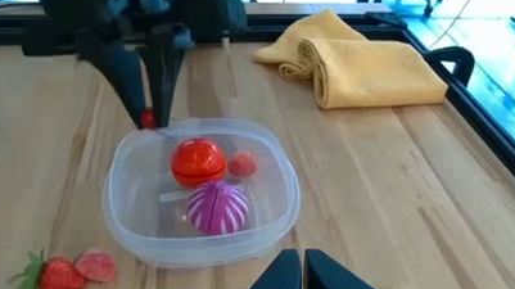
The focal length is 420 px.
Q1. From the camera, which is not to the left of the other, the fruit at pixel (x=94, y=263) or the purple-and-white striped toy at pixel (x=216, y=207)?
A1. the purple-and-white striped toy

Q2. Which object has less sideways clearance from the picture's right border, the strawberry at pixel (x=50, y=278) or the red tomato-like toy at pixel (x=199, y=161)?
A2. the red tomato-like toy

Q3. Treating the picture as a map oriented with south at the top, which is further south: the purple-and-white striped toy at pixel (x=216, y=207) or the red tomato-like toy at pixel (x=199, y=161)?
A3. the red tomato-like toy

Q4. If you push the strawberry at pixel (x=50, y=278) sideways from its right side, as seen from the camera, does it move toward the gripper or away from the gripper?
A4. away from the gripper

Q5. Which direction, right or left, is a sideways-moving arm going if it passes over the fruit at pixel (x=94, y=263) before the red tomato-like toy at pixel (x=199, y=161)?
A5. right

